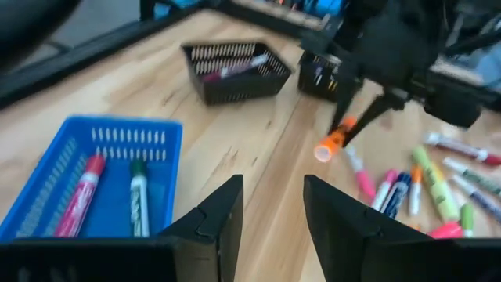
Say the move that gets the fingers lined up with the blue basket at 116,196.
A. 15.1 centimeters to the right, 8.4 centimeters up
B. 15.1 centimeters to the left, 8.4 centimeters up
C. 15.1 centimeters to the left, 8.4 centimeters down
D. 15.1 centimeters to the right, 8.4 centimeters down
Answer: C.
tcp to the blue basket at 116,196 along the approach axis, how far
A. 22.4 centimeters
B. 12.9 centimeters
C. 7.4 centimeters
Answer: B.
